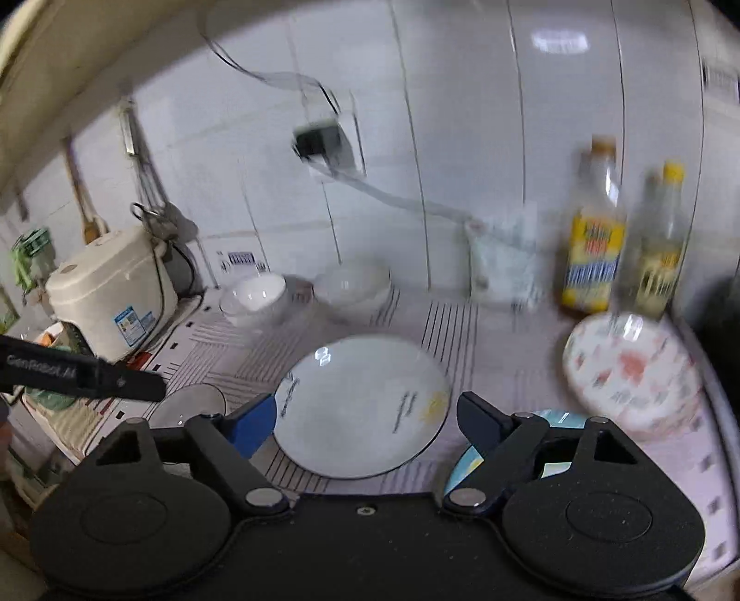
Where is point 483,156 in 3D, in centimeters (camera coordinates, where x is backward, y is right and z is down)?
(-40.3, 15.8, -21.9)

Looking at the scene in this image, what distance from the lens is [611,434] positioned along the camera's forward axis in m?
0.073

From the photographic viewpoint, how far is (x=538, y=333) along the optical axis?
0.431m

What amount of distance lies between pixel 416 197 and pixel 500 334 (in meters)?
0.228

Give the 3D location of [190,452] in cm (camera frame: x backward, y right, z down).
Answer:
(-8.0, -4.7, 3.6)

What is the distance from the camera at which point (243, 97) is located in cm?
42.5

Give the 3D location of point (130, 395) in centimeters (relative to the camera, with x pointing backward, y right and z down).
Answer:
(-16.2, -13.6, 4.4)

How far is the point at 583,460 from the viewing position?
0.063 metres

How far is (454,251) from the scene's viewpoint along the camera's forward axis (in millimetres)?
506

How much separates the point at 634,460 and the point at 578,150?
1.456 ft

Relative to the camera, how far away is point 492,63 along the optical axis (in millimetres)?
316

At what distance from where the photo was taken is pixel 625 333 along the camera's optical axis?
0.368 m

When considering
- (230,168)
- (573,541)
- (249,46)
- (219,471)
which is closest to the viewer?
(573,541)

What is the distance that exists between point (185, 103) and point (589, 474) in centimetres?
66.8

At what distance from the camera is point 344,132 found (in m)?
0.432

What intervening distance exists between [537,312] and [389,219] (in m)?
0.263

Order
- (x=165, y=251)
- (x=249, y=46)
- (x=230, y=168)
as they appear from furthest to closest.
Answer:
(x=165, y=251), (x=230, y=168), (x=249, y=46)

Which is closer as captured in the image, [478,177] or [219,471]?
[219,471]

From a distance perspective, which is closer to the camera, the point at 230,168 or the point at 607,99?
the point at 607,99

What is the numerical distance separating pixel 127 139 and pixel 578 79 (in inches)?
29.64

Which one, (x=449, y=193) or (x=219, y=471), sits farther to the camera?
(x=449, y=193)

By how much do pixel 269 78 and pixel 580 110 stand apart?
43.3 centimetres

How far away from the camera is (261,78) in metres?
0.401
